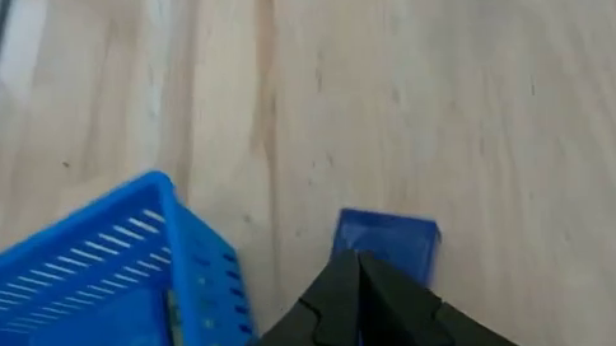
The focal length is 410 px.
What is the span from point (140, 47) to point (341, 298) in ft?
0.768

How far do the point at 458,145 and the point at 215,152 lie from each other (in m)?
0.112

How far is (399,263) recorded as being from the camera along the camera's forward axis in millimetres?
132

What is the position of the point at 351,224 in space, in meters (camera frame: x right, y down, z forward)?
(0.015, 0.018, 0.143)

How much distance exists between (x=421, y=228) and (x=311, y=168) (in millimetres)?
60

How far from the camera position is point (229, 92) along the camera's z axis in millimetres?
213

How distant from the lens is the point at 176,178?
0.207 meters

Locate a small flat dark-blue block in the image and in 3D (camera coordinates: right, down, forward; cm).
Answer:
[386, 247], at (2.6, 2.5, 13.5)

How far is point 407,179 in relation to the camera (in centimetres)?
15.8

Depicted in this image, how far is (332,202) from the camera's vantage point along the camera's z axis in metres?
0.167

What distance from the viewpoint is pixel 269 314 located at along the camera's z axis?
6.35 inches

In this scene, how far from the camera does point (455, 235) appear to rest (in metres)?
0.144

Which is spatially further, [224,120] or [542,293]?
[224,120]

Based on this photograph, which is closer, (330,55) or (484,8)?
(484,8)

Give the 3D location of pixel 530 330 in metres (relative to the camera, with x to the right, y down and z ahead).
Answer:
(0.070, 0.049, 0.125)

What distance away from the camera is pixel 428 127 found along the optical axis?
0.533 ft

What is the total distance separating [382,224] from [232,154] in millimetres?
89

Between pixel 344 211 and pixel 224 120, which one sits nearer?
pixel 344 211
